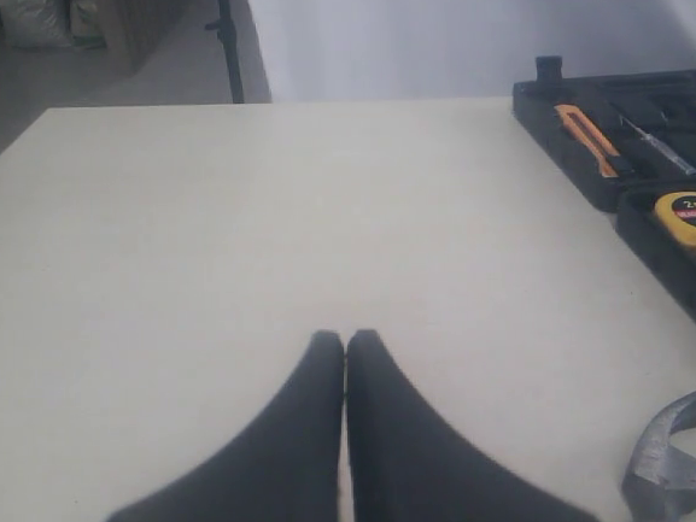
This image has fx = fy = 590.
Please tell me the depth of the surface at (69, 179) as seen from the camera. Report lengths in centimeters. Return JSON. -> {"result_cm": 49.9}
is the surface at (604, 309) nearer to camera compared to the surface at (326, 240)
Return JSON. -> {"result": true}
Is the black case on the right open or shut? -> Open
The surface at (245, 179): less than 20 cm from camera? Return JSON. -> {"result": false}
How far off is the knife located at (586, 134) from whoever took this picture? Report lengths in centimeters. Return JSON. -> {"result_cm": 47.4}
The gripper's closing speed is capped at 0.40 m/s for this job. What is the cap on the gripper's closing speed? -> 0.40 m/s
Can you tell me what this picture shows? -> A pale tabletop with an open black tool case and a roll of silvery tape at its right side, seen past two dark gripper fingers.
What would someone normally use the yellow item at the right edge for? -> It is a tape measure, used for measuring lengths.
